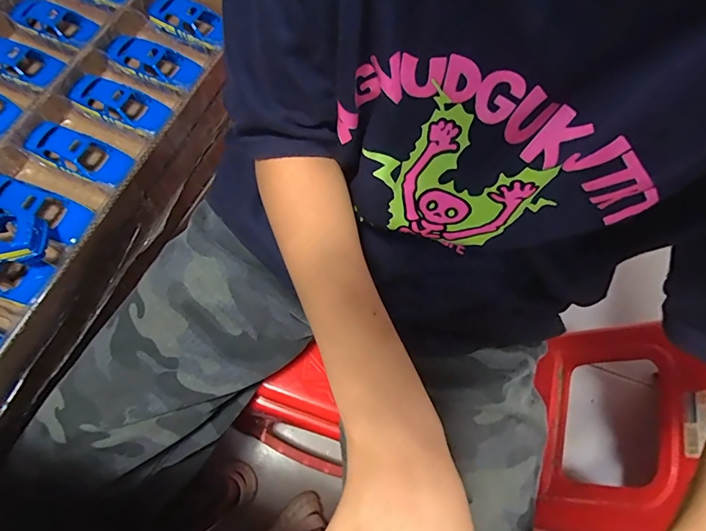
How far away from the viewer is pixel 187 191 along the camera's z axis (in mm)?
597

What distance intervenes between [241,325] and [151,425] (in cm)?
13.3

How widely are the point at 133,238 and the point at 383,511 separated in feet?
1.484

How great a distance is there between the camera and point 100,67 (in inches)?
21.23

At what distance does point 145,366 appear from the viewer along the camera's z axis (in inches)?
16.20

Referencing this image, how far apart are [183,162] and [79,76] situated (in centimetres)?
15.9

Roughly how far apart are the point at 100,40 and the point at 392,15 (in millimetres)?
489

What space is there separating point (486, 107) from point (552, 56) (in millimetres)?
40

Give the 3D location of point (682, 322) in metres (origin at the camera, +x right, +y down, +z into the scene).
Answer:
(0.248, 0.042, 0.347)

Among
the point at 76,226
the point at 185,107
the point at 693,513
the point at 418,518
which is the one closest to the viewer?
the point at 418,518

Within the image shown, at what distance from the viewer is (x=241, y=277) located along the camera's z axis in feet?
1.349

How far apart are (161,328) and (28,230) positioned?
163mm

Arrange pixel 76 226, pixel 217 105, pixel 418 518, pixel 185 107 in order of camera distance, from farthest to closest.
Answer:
pixel 217 105 → pixel 185 107 → pixel 76 226 → pixel 418 518

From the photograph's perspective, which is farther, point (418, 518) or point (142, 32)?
point (142, 32)

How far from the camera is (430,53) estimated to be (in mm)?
232

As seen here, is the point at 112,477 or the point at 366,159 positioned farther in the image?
the point at 112,477

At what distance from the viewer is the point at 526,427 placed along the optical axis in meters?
0.431

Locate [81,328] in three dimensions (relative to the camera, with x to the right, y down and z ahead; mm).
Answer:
(-310, 71, 484)

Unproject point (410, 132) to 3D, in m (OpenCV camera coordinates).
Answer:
(0.036, -0.083, 0.273)

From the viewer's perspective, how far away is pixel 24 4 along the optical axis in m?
0.534

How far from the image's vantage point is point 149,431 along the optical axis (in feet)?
1.405

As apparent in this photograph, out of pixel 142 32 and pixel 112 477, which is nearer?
pixel 112 477

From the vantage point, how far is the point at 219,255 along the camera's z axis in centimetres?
41.3
